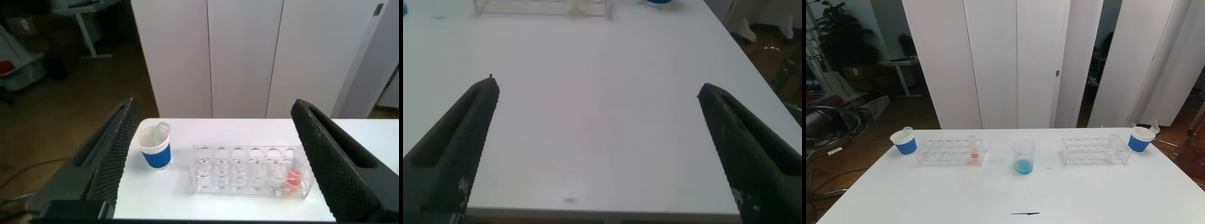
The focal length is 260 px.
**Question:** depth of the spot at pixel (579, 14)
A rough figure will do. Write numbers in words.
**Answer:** forty-six centimetres

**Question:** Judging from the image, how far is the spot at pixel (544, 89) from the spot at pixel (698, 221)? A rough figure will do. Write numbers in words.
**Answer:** twenty-two centimetres

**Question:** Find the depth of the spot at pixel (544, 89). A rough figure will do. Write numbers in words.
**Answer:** thirty-two centimetres

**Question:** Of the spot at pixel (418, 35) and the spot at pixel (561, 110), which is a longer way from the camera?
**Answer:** the spot at pixel (418, 35)

